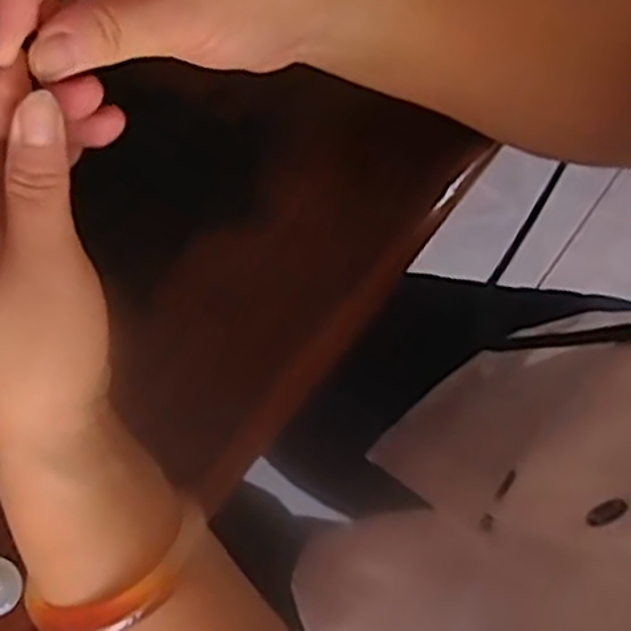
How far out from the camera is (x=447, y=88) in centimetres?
35.0

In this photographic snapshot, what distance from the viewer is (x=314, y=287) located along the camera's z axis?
406 mm

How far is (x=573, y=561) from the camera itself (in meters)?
0.28

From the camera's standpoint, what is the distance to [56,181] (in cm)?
25.4

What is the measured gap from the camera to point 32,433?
0.26 m

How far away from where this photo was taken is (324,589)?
1.544 feet

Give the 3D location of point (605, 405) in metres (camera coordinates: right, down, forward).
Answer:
(0.093, 0.029, 0.308)

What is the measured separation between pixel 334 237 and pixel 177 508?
0.15 metres

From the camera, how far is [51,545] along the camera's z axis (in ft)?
0.90

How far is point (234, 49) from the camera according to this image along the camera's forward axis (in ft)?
0.93

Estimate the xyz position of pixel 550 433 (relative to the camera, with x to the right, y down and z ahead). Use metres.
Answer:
(0.080, 0.041, 0.321)

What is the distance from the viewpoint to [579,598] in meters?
0.27

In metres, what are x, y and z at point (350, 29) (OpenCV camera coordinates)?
(0.011, -0.098, 0.299)
